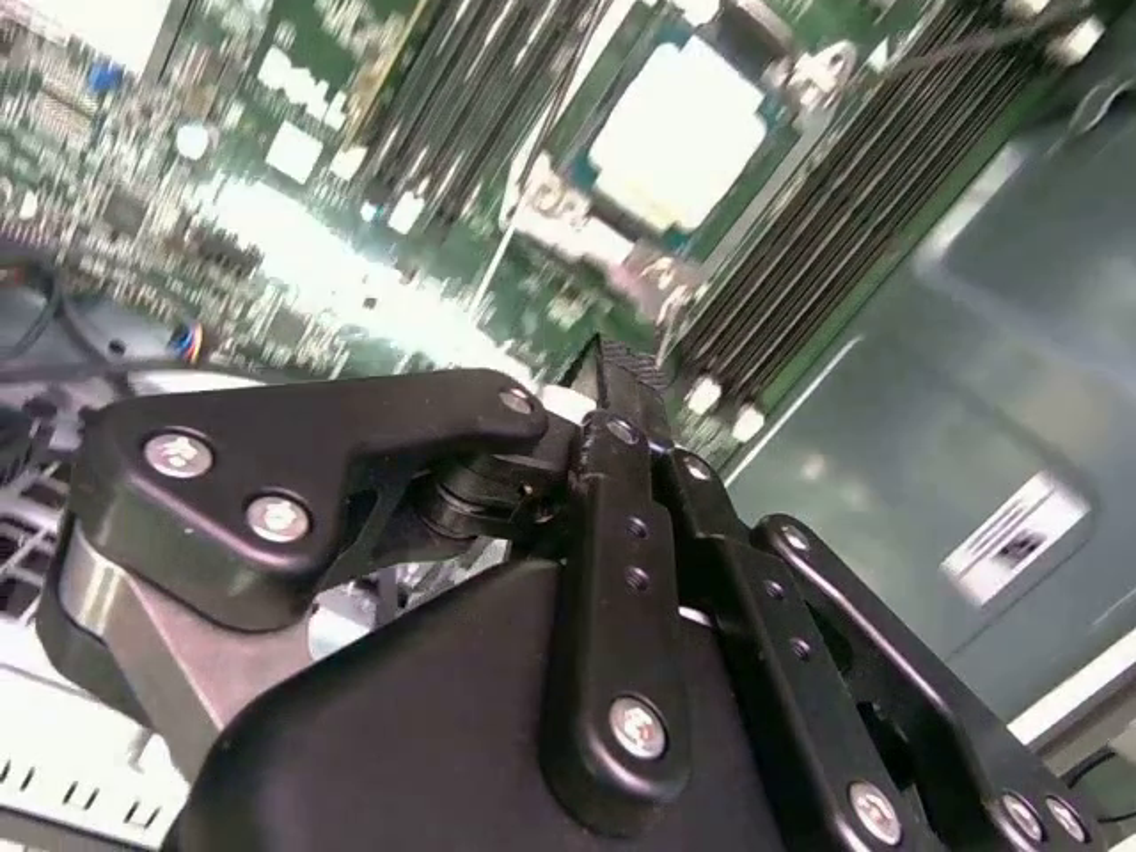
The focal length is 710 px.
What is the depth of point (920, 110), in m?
0.22
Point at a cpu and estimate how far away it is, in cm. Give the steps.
Location: (684, 134)
Edges: (627, 208), (730, 66)
Apparent span = √((730 − 627)² + (208 − 66)²) = 175 px
Actual span ≈ 5.1 cm
Depth = focal length × actual span ÷ apparent span = 710 × 5.1 ÷ 175 = 20.7 cm
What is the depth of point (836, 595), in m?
0.11
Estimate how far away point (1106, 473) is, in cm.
15.1
